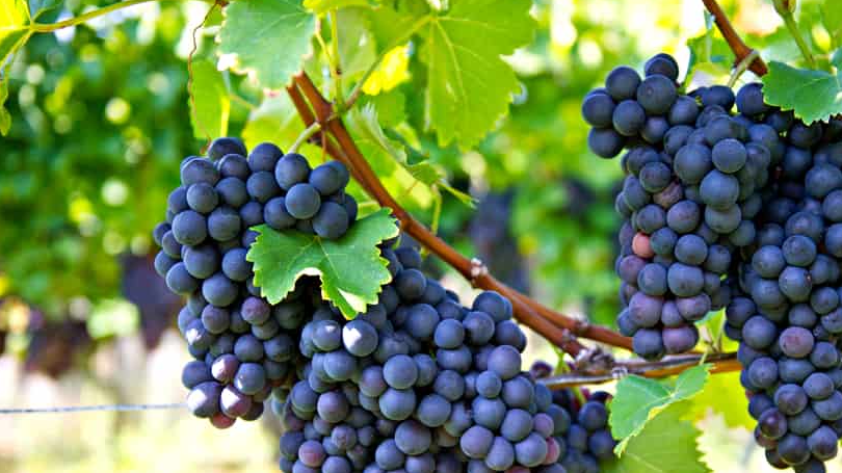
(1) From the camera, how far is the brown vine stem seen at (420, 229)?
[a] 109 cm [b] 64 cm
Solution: b
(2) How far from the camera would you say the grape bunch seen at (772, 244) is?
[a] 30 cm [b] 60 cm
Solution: b
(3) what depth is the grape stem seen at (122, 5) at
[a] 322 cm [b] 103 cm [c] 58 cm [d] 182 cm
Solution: c
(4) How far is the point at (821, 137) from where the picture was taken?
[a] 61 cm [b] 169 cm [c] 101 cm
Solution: a
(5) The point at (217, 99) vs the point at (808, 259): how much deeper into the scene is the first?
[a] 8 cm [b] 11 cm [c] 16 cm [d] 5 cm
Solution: b
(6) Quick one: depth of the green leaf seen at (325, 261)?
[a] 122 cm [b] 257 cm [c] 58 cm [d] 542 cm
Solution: c
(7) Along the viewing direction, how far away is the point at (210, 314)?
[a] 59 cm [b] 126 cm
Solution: a
